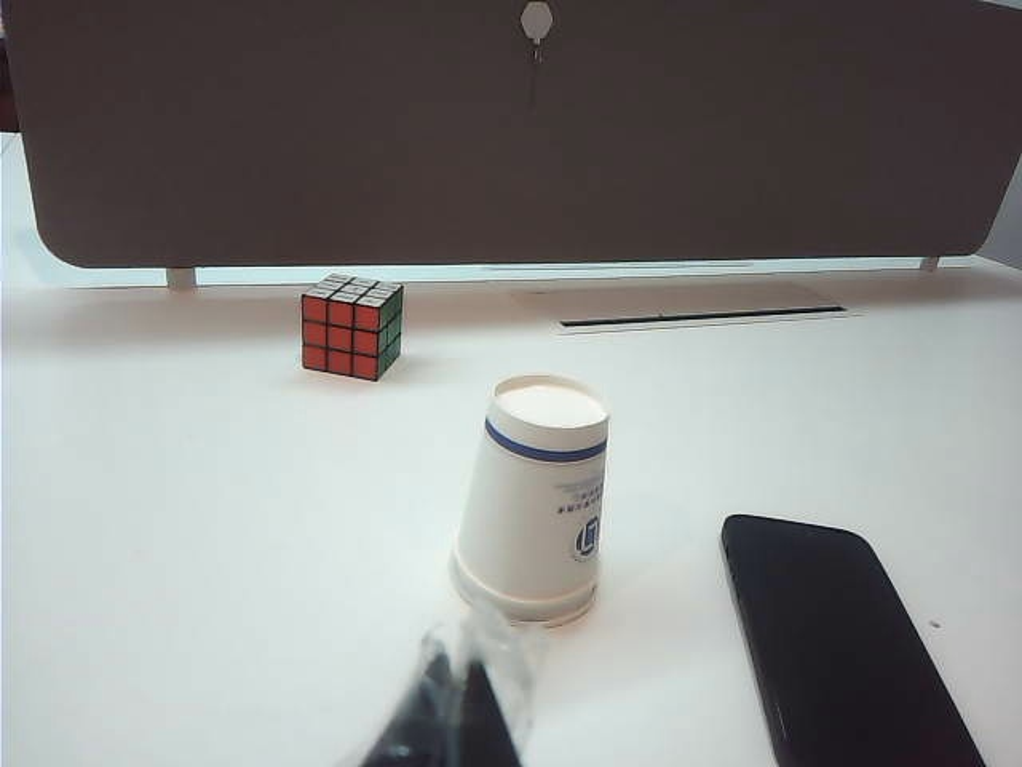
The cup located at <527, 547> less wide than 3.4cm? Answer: No.
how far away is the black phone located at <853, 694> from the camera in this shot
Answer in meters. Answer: About 0.302m from the camera.
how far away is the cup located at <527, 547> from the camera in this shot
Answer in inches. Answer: The depth is 12.2in.
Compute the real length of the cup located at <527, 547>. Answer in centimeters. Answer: I'd guess 10.9cm.
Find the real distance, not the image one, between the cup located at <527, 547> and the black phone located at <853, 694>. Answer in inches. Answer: About 5.8in, straight-line.
